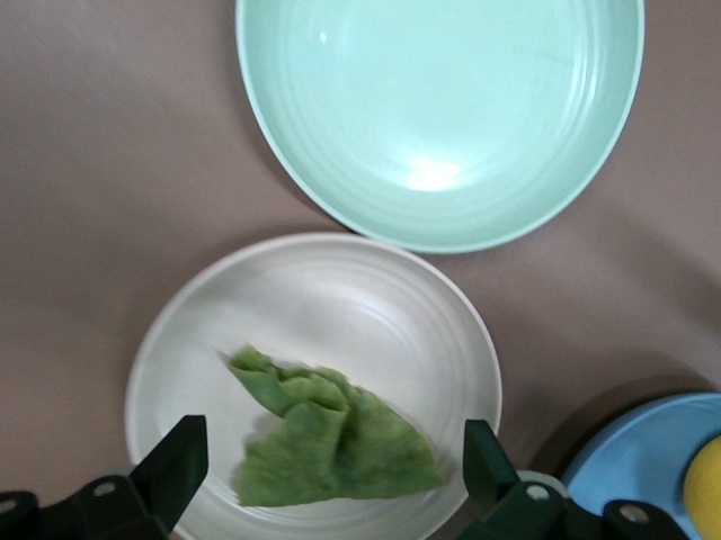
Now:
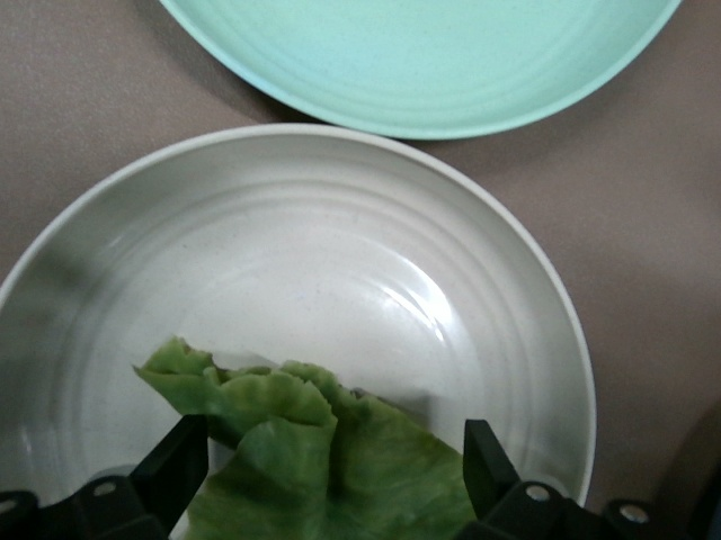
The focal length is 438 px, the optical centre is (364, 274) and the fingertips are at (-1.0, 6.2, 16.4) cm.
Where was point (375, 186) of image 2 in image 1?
[388, 268]
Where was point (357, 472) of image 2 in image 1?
[354, 437]
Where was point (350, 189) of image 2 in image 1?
[372, 267]
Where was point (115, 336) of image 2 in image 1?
[212, 340]
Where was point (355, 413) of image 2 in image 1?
[357, 402]
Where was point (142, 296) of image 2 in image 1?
[231, 317]
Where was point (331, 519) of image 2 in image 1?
[336, 463]
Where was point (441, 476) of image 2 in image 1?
[404, 444]
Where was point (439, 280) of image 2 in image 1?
[419, 324]
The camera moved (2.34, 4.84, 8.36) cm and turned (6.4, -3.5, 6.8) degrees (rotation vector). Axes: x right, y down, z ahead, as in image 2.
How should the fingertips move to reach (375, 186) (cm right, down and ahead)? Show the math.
Match in image 1: (388, 268)
Lens distortion: small
With the camera's turn undone = (388, 268) rotated by (-6.4, 3.5, -6.8) degrees = (417, 313)
Disparity in y = 313 - 186 = 127 px
Pixels from centre = 313 - 274 = 39 px
Depth = (focal length * move down - pixels from centre * move ahead) / disparity = (438 * 4.84 - 39 * 8.36) / 127 = (2119.92 - 326.04) / 127 = 1793.88 / 127 = 14.1 cm
Right of the camera = (x - centre x) * depth / focal length = (375 - 364) * 14.1 / 438 = 0.4 cm
Down from the camera = (y - centre y) * depth / focal length = (186 - 274) * 14.1 / 438 = -2.8 cm
Offset = (right, down, depth) - fingertips = (0.4, -2.8, 14.1) - (-1.0, 6.2, 16.4) = (1.4, -9.0, -2.3) cm
Between the fingers? no
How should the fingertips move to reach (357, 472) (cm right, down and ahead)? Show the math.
Match in image 1: (354, 437)
Lens distortion: small
With the camera's turn undone = (354, 437) rotated by (-6.4, 3.5, -6.8) degrees = (404, 494)
Disparity in x = 404 - 357 = 47 px
Pixels from centre = 404 - 364 = 40 px
Depth = (focal length * move right - pixels from centre * move ahead) / disparity = (438 * 2.34 - 40 * 8.36) / 47 = (1024.92 - 334.4) / 47 = 690.52 / 47 = 14.7 cm
Right of the camera = (x - centre x) * depth / focal length = (357 - 364) * 14.7 / 438 = -0.2 cm
Down from the camera = (y - centre y) * depth / focal length = (472 - 274) * 14.7 / 438 = 6.6 cm
Offset = (right, down, depth) - fingertips = (-0.2, 6.6, 14.7) - (-1.0, 6.2, 16.4) = (0.8, 0.4, -1.7) cm
Between the fingers? yes
